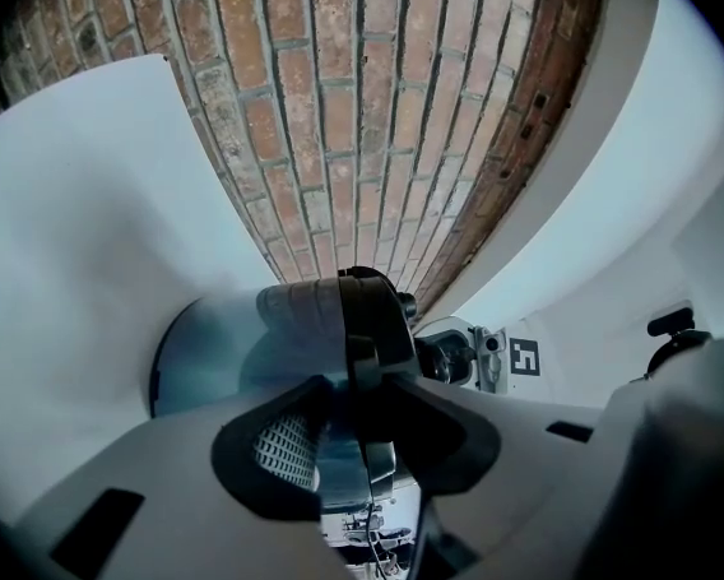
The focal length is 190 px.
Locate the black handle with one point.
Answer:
[360,325]

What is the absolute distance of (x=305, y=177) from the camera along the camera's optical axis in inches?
12.45

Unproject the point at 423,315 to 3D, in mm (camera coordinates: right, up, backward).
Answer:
(384, -160, -1170)

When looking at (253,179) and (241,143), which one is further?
(253,179)

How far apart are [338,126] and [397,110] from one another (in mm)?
100

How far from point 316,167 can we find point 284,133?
0.270 feet

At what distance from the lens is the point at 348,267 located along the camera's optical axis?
1.954ft

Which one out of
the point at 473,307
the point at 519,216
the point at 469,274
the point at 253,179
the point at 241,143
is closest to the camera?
the point at 241,143

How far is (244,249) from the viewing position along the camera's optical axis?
353 millimetres

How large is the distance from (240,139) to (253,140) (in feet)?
0.070

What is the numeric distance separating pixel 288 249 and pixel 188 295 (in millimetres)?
308

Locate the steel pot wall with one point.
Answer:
[205,352]

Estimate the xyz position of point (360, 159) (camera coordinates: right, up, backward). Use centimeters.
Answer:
(-0.2, 23.6, -30.8)

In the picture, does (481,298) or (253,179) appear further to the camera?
(481,298)

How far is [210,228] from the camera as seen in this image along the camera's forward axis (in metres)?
0.240

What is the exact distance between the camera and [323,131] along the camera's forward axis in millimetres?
251

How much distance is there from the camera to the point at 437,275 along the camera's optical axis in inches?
30.58

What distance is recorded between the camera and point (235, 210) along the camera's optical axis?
31.6cm

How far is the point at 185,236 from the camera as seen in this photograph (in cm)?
18.4
